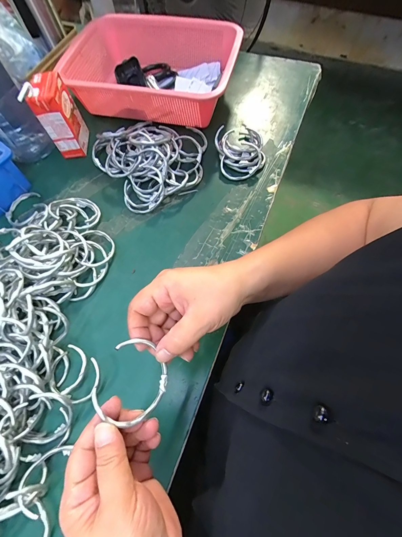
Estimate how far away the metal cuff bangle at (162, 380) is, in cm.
22.1
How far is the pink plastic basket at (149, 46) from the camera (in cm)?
50.3
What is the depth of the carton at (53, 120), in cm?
44.5
